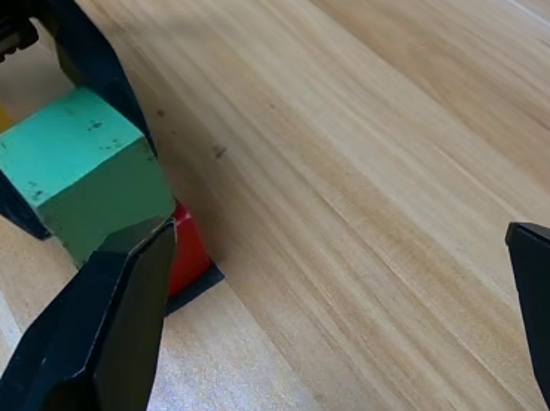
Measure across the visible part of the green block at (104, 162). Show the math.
Actual span ≈ 3.9 cm
Edge pixels: (32, 208), (145, 138)
Apparent span = √((145 − 32)² + (208 − 138)²) = 133 px
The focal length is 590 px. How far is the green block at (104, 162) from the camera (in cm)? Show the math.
Depth = focal length × actual span / apparent span = 590 × 3.9 / 133 = 17.3 cm
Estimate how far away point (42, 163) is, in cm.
18.2
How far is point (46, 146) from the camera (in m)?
0.186
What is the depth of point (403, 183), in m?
0.264
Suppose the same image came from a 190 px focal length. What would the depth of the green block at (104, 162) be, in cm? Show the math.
Depth = focal length × actual span / apparent span = 190 × 3.9 / 133 = 5.6 cm
